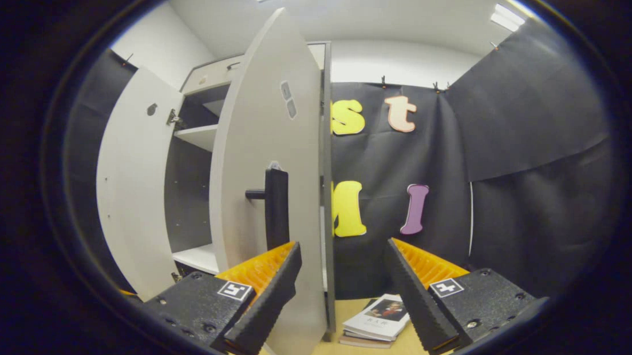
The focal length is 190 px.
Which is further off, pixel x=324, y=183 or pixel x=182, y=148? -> pixel x=182, y=148
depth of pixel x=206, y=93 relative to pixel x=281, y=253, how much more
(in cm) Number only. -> 32.0
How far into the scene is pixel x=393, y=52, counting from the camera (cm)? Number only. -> 104.9
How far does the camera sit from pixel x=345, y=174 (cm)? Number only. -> 82.5
